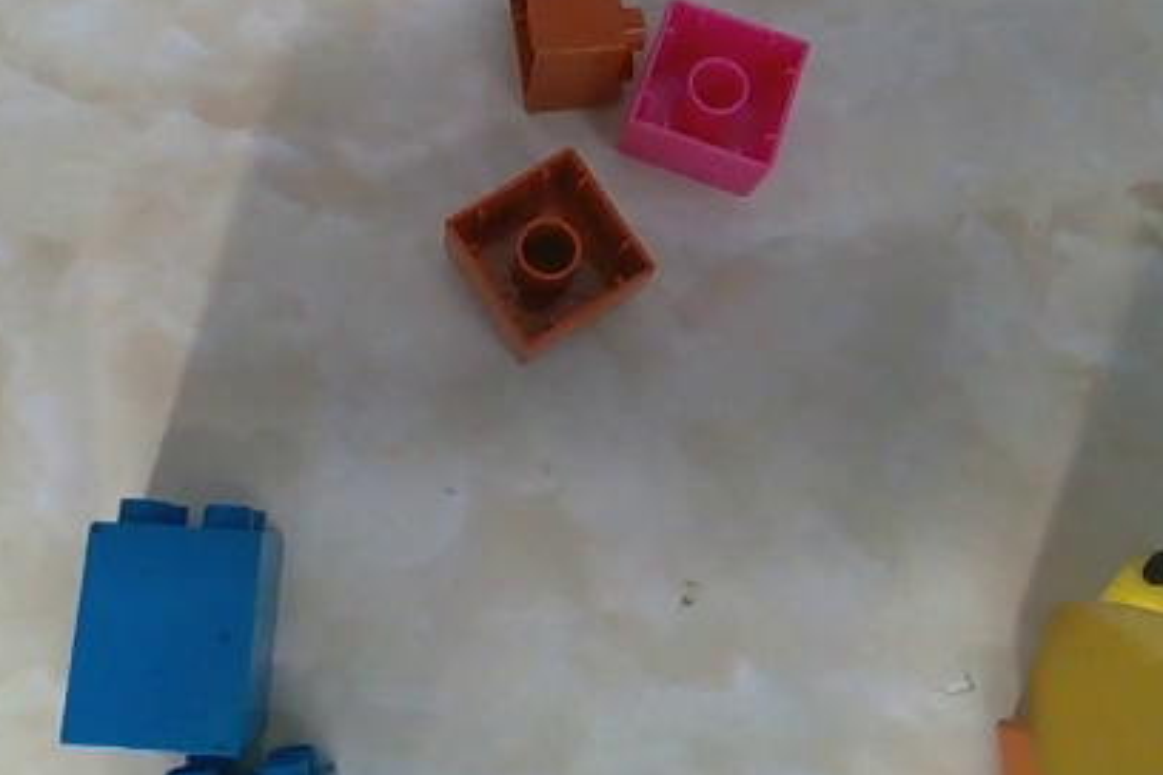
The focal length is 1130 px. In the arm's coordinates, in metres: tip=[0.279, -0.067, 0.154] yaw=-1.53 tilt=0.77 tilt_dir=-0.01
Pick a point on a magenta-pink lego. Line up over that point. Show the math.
Magenta-pink lego: pixel (719, 81)
Where the gripper would land: (432, 625)
Offset right in the picture ≈ 0.060 m
Offset up in the picture ≈ 0.113 m
Picture right, in the arm's axes = (cos(yaw), sin(yaw)) = (cos(-1.53), sin(-1.53)) = (0.041, -0.999)
Picture up, in the arm's axes = (-sin(yaw), cos(yaw)) = (0.999, 0.041)
Move = offset right · picture right + offset up · picture up = 0.060 · (0.041, -0.999) + 0.113 · (0.999, 0.041) = (0.115, -0.055) m
Target = tip + move = (0.279, -0.067) + (0.115, -0.055) = (0.394, -0.122) m
Distance to move = √(0.115² + (-0.055)²) = 0.127 m
Lined up to begin with (within 0.02 m)? 0.127 ≥ 0.02, so no
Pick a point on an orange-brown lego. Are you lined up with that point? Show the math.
Orange-brown lego: pixel (580, 38)
Where the gripper would land: (432, 625)
Offset right in the picture ≈ 0.028 m
Offset up in the picture ≈ 0.116 m
Picture right, in the arm's axes = (cos(yaw), sin(yaw)) = (cos(-1.53), sin(-1.53)) = (0.041, -0.999)
Picture up, in the arm's axes = (-sin(yaw), cos(yaw)) = (0.999, 0.041)
Move = offset right · picture right + offset up · picture up = 0.028 · (0.041, -0.999) + 0.116 · (0.999, 0.041) = (0.117, -0.023) m
Target = tip + move = (0.279, -0.067) + (0.117, -0.023) = (0.396, -0.090) m
Distance to move = √(0.117² + (-0.023)²) = 0.119 m
Lined up (within 0.02 m)? 0.119 ≥ 0.02, so no
